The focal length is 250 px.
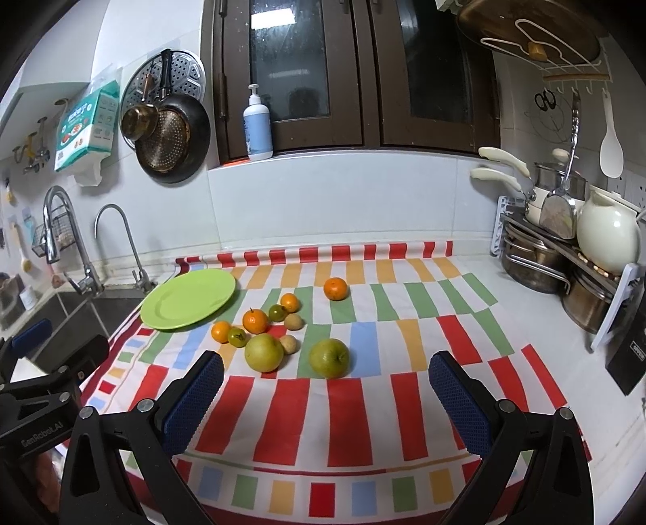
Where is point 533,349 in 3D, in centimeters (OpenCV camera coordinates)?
(31.0, 10.7, 26.4)

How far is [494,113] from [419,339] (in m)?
0.646

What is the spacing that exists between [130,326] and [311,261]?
1.448ft

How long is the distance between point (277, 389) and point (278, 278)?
0.288m

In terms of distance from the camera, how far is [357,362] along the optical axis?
314 millimetres

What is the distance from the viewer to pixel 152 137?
0.404 m

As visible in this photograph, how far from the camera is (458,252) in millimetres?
571

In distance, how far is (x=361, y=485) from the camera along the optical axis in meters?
0.169

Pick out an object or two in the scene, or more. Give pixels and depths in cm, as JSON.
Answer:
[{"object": "striped cloth", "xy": [355, 408], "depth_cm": 25.1}]

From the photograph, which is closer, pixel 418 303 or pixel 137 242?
pixel 418 303

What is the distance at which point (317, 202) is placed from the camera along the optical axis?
1.783 ft

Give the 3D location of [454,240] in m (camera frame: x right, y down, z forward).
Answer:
(0.320, -0.094, 0.560)

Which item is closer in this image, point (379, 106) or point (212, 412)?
point (212, 412)

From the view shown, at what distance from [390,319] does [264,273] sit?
0.308 m

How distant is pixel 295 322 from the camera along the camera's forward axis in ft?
1.221

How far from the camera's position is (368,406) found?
252 mm

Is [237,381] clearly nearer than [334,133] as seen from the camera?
Yes

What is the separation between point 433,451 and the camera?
0.189 meters
